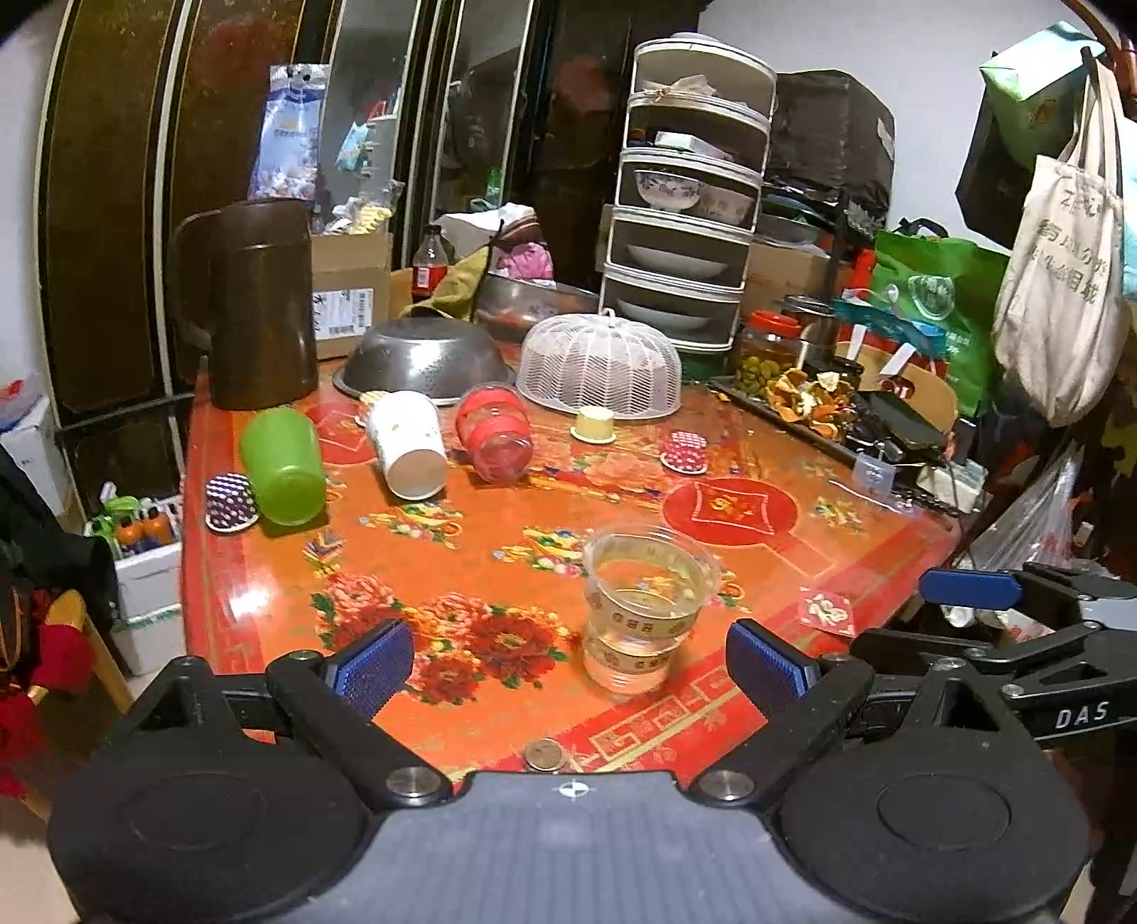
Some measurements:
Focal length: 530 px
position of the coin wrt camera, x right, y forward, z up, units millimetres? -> (-11, 240, -124)
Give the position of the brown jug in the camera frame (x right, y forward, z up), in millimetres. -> (-364, 510, 235)
